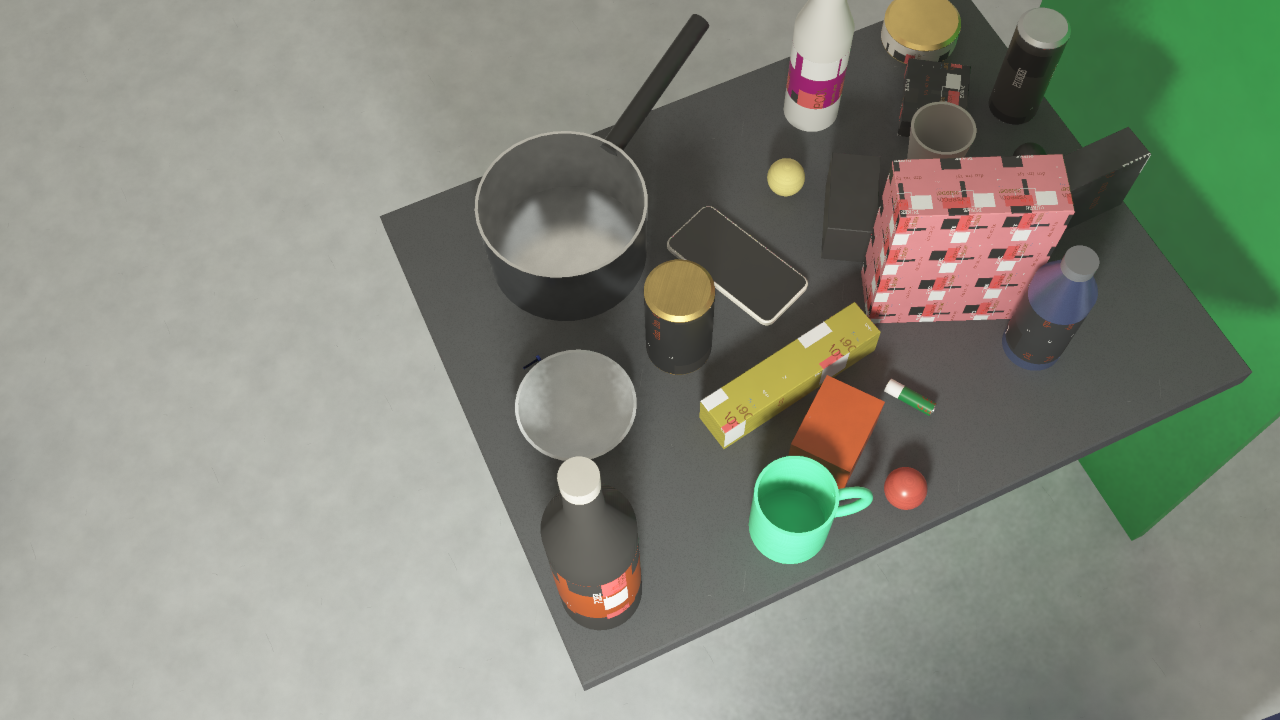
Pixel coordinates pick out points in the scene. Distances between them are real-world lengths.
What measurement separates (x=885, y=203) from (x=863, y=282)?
0.474 feet

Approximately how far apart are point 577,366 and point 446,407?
0.85m

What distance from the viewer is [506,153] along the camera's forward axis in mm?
1224

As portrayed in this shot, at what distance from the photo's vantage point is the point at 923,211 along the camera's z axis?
1057mm

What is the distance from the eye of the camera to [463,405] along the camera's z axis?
120.9cm

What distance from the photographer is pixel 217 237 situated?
2165 mm

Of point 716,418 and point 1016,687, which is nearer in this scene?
point 716,418

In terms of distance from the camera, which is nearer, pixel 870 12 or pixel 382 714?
pixel 382 714

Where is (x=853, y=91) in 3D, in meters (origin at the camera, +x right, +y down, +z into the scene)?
(0.239, -0.300, 1.363)

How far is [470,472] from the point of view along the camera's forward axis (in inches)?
77.23

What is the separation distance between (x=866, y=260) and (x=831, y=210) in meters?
0.06

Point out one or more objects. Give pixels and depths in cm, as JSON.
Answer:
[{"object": "can", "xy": [1029, 65], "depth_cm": 124.7}, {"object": "box", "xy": [850, 206], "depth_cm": 122.7}]

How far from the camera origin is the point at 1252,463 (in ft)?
6.35

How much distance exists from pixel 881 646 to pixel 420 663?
692 millimetres

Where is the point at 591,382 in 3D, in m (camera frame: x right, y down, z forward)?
(-0.048, 0.022, 1.209)

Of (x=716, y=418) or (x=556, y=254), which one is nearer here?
(x=716, y=418)

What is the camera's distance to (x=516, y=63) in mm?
2317

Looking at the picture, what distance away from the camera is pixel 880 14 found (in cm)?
234.8
